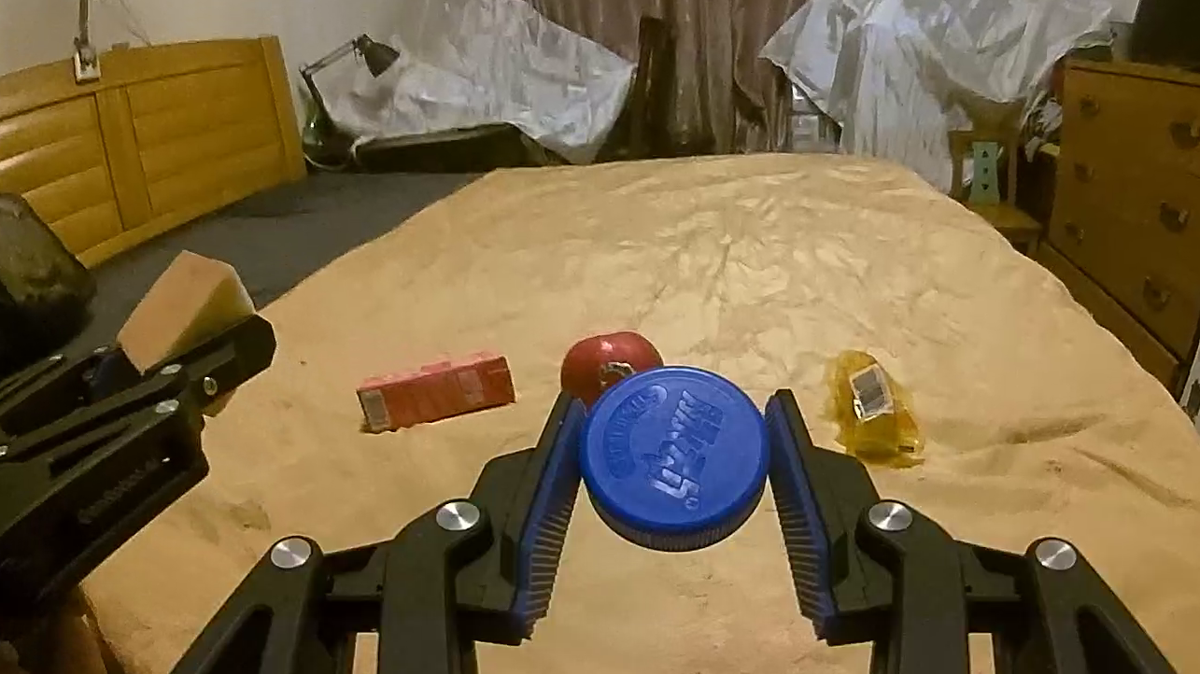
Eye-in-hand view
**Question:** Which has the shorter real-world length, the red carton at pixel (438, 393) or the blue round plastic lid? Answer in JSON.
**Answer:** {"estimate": "blue round plastic lid"}

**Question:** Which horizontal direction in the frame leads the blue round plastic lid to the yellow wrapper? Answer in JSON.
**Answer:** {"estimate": "right"}

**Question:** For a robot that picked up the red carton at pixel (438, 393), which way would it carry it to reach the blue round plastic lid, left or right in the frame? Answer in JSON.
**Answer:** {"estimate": "right"}

